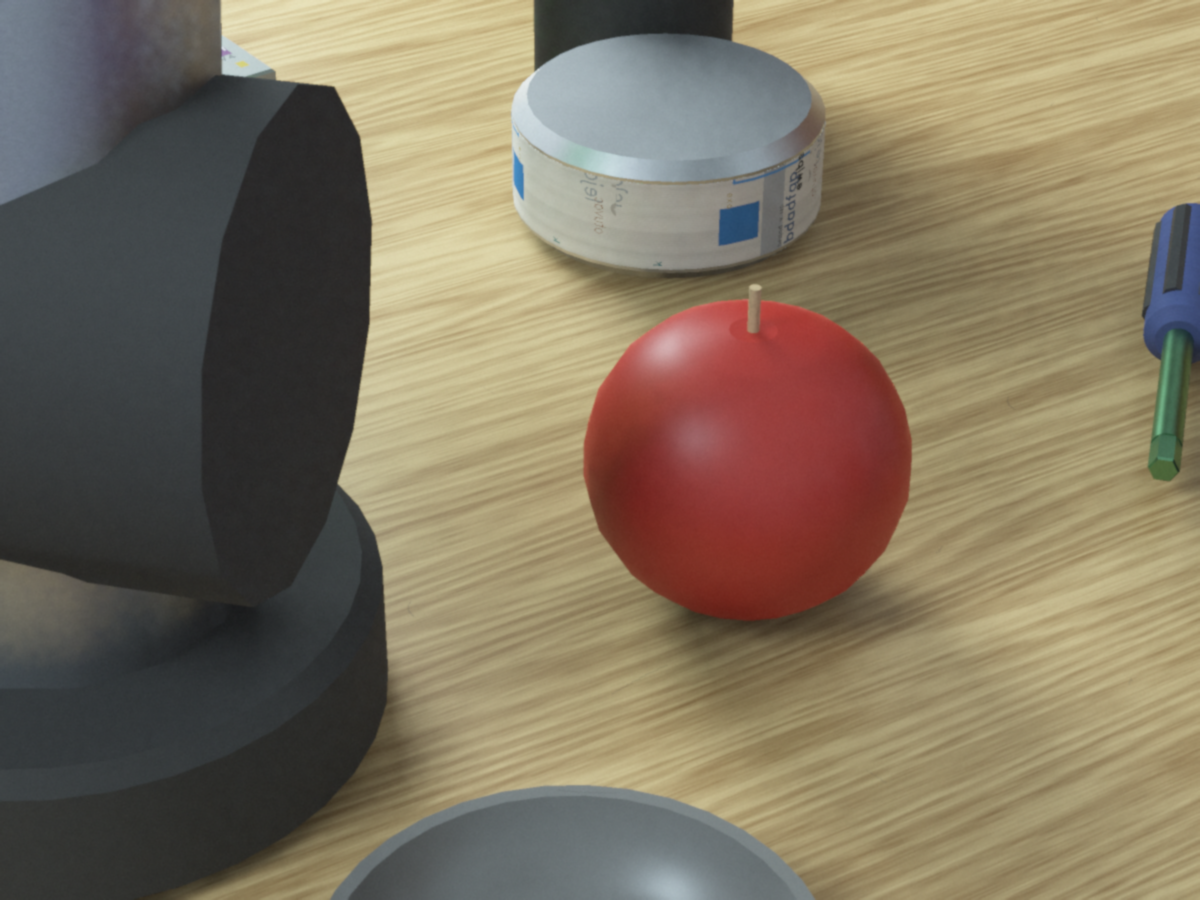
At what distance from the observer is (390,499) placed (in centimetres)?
57.9

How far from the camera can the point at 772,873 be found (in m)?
0.448

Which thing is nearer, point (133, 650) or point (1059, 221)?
point (133, 650)

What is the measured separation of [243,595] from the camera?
0.443 metres

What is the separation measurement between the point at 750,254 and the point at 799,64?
132 mm

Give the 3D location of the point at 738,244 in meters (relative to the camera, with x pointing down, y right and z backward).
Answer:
(-0.054, 0.036, -0.657)

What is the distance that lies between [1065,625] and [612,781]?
111mm

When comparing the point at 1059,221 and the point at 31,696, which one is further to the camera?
the point at 1059,221

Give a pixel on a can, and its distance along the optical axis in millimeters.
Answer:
(667, 155), 646 millimeters

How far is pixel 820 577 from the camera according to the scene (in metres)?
0.515

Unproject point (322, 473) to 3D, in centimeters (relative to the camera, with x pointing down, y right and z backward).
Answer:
(0.5, -5.3, -48.1)

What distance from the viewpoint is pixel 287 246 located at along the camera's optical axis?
1.451 ft

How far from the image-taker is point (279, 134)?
16.93 inches

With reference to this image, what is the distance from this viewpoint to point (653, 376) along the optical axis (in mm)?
514

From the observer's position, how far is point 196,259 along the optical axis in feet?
1.341

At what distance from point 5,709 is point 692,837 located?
0.129 metres

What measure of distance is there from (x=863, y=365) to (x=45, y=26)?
0.625ft
